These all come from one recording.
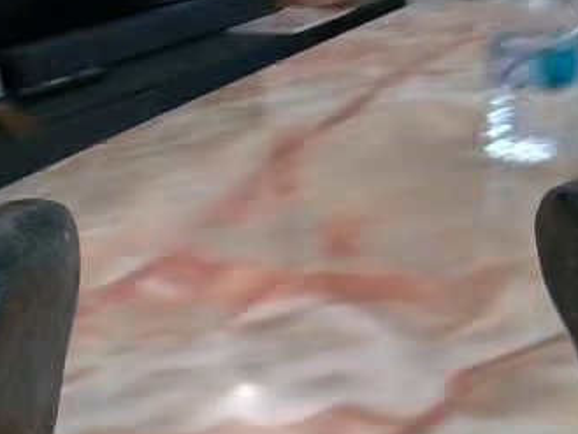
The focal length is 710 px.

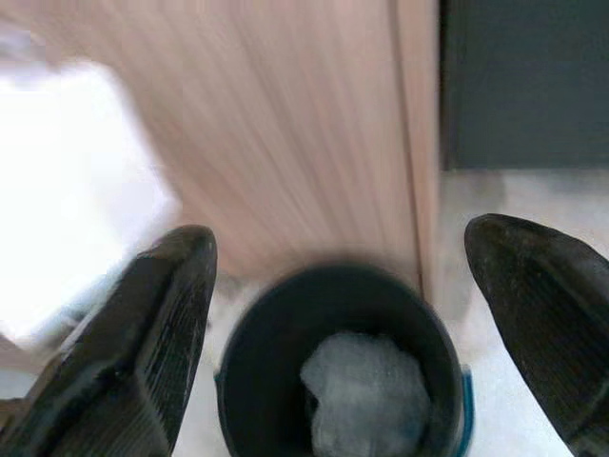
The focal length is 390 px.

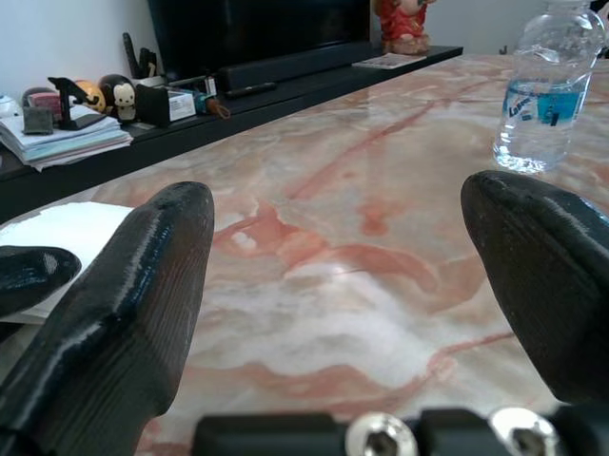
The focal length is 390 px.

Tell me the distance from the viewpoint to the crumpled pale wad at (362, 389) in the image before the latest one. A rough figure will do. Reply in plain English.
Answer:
56 centimetres or so.
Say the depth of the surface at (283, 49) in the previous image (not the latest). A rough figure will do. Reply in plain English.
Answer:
The depth is 28 centimetres.
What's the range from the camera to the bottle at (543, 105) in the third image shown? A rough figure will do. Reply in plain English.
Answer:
The camera is 27 centimetres from the bottle at (543, 105) in the third image shown.
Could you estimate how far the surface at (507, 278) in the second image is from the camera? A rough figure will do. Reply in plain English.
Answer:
That's 8 centimetres.
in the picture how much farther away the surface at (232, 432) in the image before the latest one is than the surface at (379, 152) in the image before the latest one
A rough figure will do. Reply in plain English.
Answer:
Approximately 8 centimetres.
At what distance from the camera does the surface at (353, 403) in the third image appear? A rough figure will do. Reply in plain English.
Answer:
Roughly 15 centimetres.
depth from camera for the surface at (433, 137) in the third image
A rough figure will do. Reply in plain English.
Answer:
The camera is 38 centimetres from the surface at (433, 137) in the third image.
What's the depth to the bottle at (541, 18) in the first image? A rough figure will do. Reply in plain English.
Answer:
About 38 centimetres.
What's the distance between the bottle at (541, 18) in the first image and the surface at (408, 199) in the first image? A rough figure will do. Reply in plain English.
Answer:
Estimated: 11 centimetres.
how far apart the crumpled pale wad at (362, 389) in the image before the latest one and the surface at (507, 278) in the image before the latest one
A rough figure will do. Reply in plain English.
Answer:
Best guess: 53 centimetres.
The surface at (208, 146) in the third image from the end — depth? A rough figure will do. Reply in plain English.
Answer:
That's 49 centimetres.
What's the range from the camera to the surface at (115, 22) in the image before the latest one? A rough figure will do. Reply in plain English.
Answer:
Roughly 28 centimetres.
